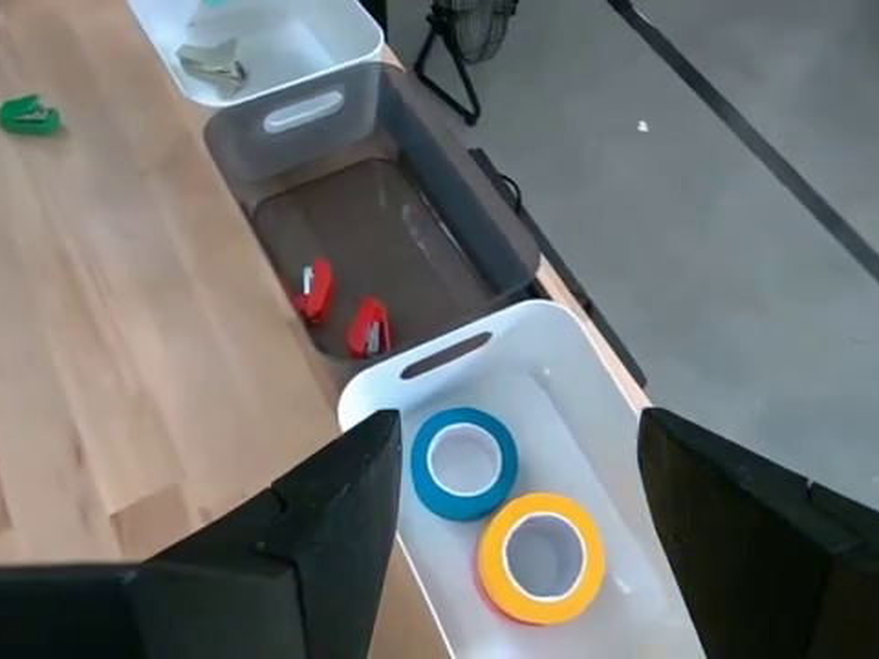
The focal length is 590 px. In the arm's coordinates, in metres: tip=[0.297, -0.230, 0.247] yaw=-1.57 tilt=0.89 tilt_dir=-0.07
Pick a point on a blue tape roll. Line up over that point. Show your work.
Blue tape roll: pixel (464, 506)
Where the gripper would land: (450, 589)
Gap right in the picture ≈ 0.006 m
Gap up in the picture ≈ 0.040 m
Picture right, in the arm's axes = (cos(yaw), sin(yaw)) = (cos(-1.57), sin(-1.57)) = (0.001, -1.000)
Picture up, in the arm's axes = (-sin(yaw), cos(yaw)) = (1.000, 0.001)
Move = gap right × picture right + gap up × picture up = 0.006 × (0.001, -1.000) + 0.040 × (1.000, 0.001) = (0.040, -0.006) m
Target = tip + move = (0.297, -0.230) + (0.040, -0.006) = (0.337, -0.236) m
Length of the move = √(0.040² + (-0.006)²) = 0.040 m
Already lined up (within 0.02 m)? 0.040 ≥ 0.02, so no
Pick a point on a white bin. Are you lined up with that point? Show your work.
White bin: pixel (531, 378)
Where the gripper would land: (450, 589)
Gap right in the picture ≈ 0.050 m
Gap up in the picture ≈ 0.125 m
Picture right, in the arm's axes = (cos(yaw), sin(yaw)) = (cos(-1.57), sin(-1.57)) = (0.001, -1.000)
Picture up, in the arm's axes = (-sin(yaw), cos(yaw)) = (1.000, 0.001)
Move = gap right × picture right + gap up × picture up = 0.050 × (0.001, -1.000) + 0.125 × (1.000, 0.001) = (0.125, -0.050) m
Target = tip + move = (0.297, -0.230) + (0.125, -0.050) = (0.422, -0.280) m
Length of the move = √(0.125² + (-0.050)²) = 0.135 m
Lined up (within 0.02 m)? 0.135 ≥ 0.02, so no
